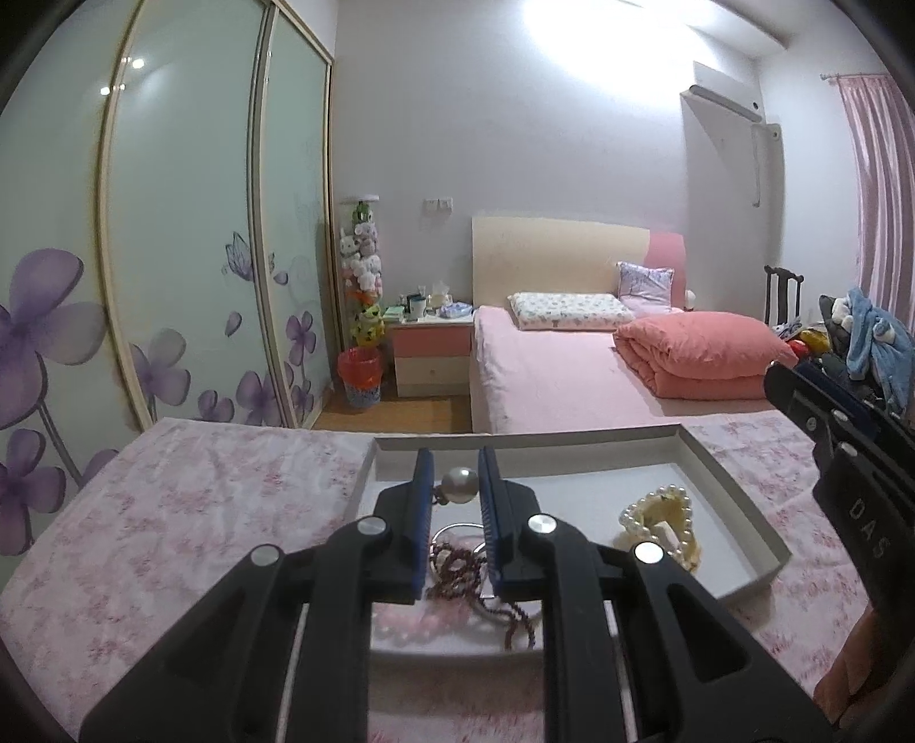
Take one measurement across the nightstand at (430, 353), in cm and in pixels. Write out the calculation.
True size: about 46.4 cm
Opposite edges: (429, 316), (432, 396)
Size in pixels = sqrt((432 - 429)^2 + (396 - 316)^2) = 80 px
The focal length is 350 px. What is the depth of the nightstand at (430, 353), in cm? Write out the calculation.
Depth = focal length * true size / size in pixels = 350 * 46.4 / 80 = 203.0 cm
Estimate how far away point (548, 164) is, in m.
1.855
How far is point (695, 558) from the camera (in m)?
0.180
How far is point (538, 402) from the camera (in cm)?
109.4
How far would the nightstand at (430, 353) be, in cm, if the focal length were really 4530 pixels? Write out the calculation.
Depth = focal length * true size / size in pixels = 4530 * 46.4 / 80 = 2627.4 cm
